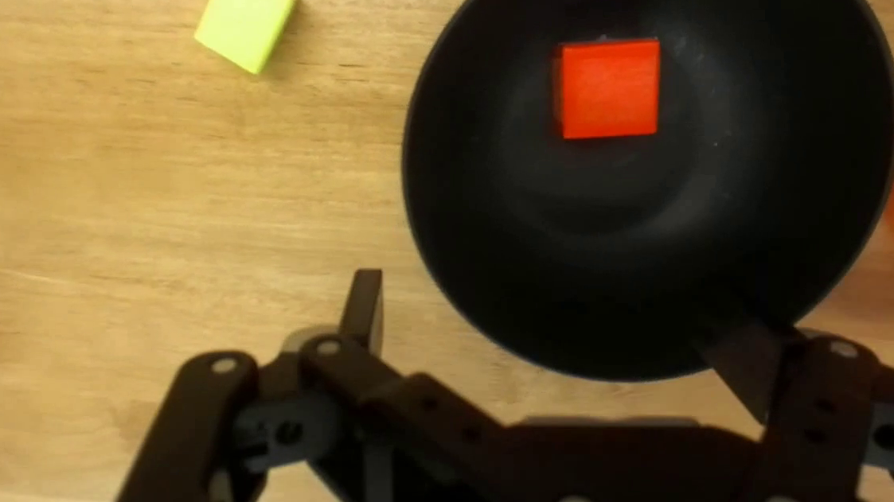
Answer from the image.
Question: Grasp planning: width of the orange-red block at (611, 88)?
(A) 3.9 centimeters
(B) 6.6 centimeters
(C) 11.0 centimeters
Answer: (A)

Question: How far away does the orange-red block at (611, 88) sit from the point where this was shot?
(A) 23.1 centimeters
(B) 13.5 centimeters
Answer: (A)

